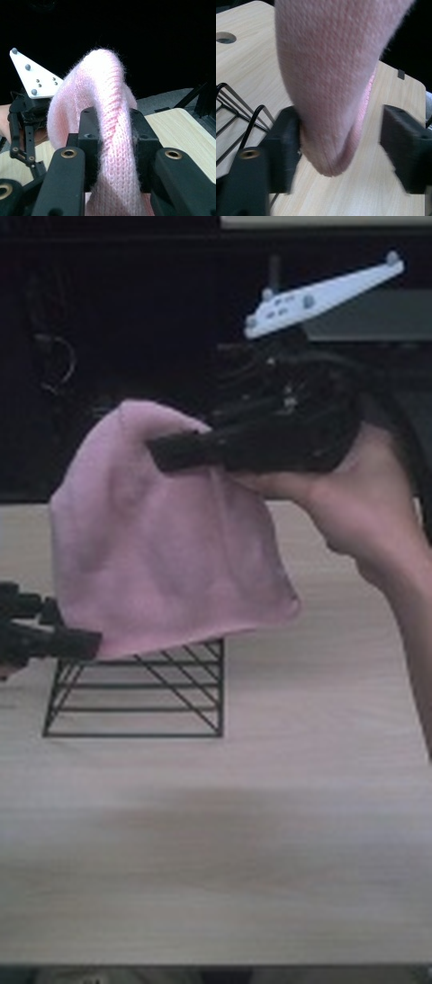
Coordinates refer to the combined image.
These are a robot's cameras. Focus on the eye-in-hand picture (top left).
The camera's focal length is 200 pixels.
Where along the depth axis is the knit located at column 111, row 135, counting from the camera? 3.3 in.
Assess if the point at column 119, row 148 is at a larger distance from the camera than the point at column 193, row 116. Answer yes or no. No.
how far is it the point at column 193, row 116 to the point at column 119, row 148 67.3 in.
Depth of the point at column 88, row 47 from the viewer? 43.4 in.
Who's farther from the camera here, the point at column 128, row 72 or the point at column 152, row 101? The point at column 152, row 101.
